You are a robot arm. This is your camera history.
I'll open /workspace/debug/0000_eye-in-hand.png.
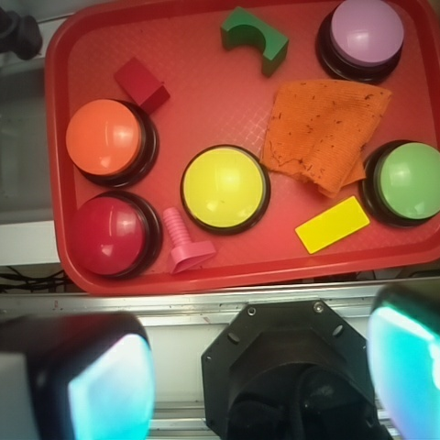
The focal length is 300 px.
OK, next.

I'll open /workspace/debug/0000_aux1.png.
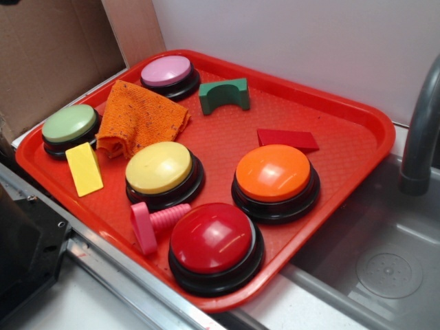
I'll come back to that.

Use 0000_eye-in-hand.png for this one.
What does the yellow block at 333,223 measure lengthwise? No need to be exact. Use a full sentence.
The estimate for the length of the yellow block at 333,223 is 7 centimeters.
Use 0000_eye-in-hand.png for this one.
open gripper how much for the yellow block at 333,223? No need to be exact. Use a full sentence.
From the image, the width of the yellow block at 333,223 is estimated at 3 centimeters.
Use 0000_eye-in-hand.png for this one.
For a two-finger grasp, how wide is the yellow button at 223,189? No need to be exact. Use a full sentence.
Measured across, the yellow button at 223,189 comes to 8 centimeters.
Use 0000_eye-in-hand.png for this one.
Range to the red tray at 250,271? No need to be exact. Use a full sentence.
The red tray at 250,271 has a depth from the camera of 29 centimeters.
